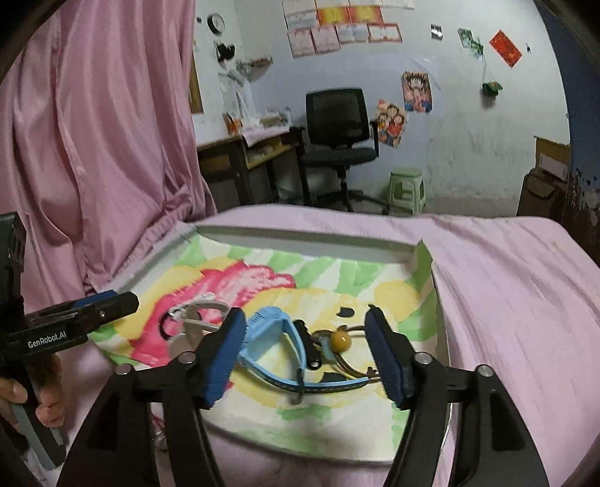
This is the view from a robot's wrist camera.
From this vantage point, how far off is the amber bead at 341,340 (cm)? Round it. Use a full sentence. The amber bead at 341,340 appears at a camera distance of 17 cm.
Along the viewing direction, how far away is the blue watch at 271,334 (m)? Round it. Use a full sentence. The camera is separated from the blue watch at 271,334 by 0.18 m.
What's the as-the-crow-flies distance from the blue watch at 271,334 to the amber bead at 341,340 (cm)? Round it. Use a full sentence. Measured in 3D, the distance from the blue watch at 271,334 to the amber bead at 341,340 is 6 cm.
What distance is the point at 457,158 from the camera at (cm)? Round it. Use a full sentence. Looking through the camera, the point at 457,158 is about 161 cm away.
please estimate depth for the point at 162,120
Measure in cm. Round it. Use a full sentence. The depth of the point at 162,120 is 70 cm.
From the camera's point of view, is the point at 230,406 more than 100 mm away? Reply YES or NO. YES
